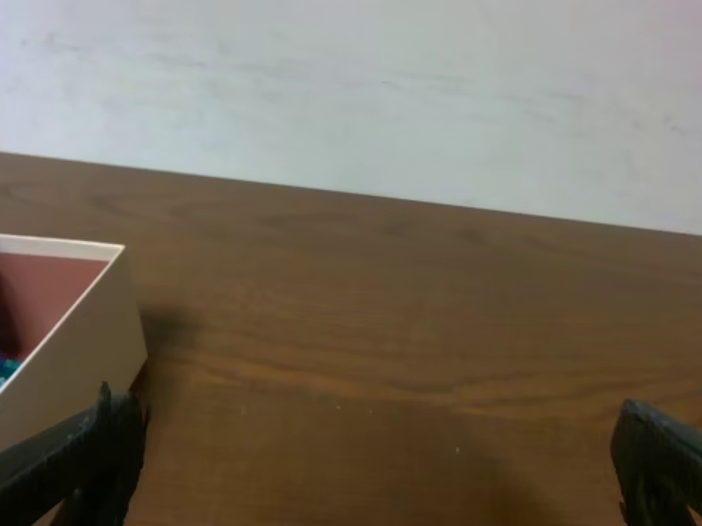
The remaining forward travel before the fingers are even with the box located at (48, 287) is 7.6 in.
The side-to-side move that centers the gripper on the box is 8.3 in left.
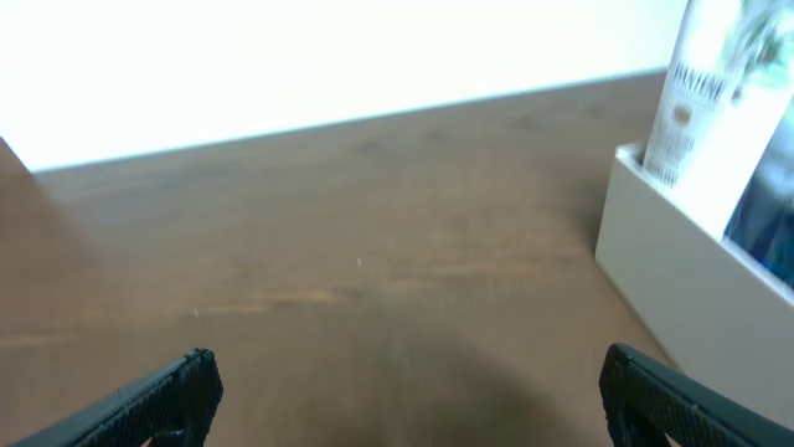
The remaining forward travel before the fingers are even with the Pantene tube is 4.5 in.
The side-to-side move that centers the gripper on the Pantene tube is 5.7 in right.
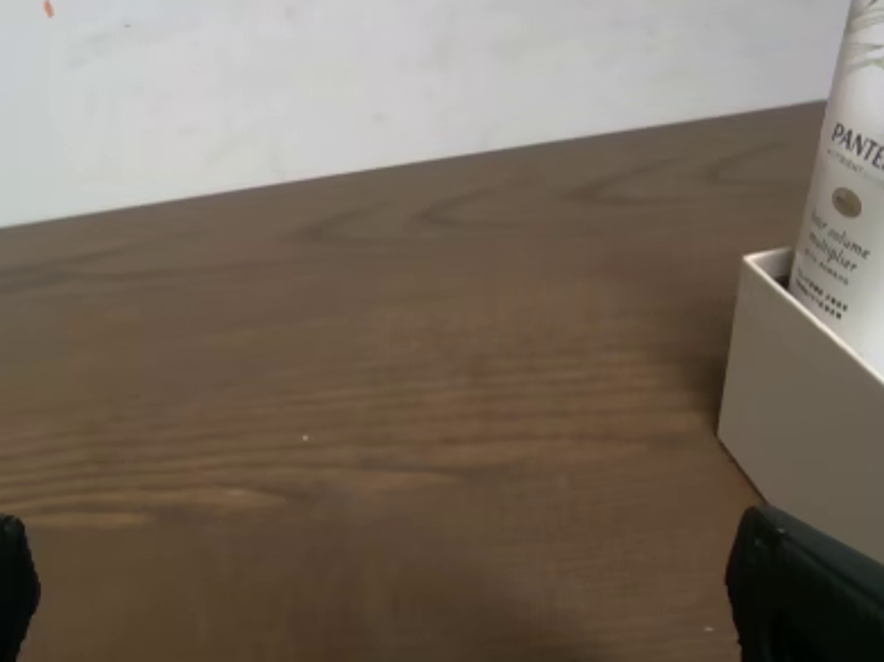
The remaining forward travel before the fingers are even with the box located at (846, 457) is 4.4 in.
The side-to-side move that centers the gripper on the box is 6.0 in right.
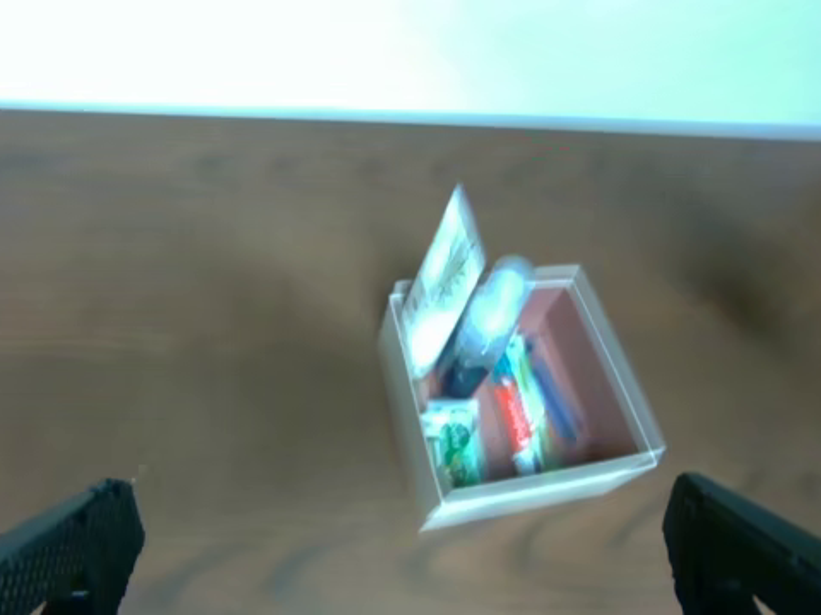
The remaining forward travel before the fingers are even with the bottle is 13.2 in.
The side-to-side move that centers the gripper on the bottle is 3.2 in right.
